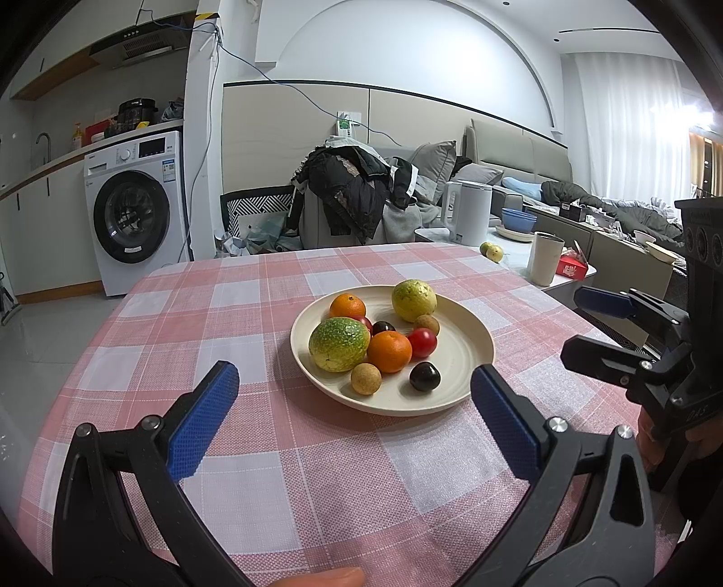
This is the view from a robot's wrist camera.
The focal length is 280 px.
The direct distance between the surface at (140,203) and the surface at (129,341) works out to 1323 mm.
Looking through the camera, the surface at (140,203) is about 1157 mm away.
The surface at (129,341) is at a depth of 298 mm.
